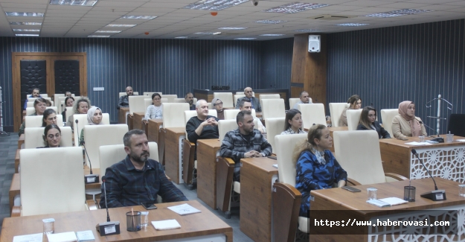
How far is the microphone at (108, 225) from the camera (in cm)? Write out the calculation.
Edges: (104, 176), (107, 235)
True span parallel to the image plane: about 33.1 cm
Apparent span = sqrt((107 - 104)^2 + (235 - 176)^2) = 59 px
Focal length: about 490 px
Depth = focal length * true span / apparent span = 490 * 33.1 / 59 = 274.9 cm
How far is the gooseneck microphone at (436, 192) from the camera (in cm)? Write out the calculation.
Edges: (411, 150), (446, 199)
True span parallel to the image plane: about 42.3 cm
Apparent span = sqrt((446 - 411)^2 + (199 - 150)^2) = 60 px
Depth = focal length * true span / apparent span = 490 * 42.3 / 60 = 345.4 cm
